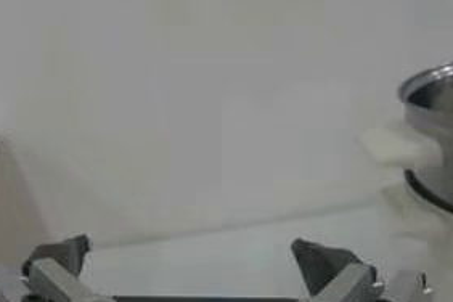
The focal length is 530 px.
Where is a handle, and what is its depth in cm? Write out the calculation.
Location: (397, 145)
Endpoints: (363, 144), (439, 144)
Span in the image = 439 - 363 = 76 px
Real span ≈ 5.5 cm
Depth = focal length · real span / span in the image = 530 · 5.5 / 76 = 38.4 cm
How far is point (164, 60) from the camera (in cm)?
72.6
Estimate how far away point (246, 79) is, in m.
0.722
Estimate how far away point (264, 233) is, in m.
0.722
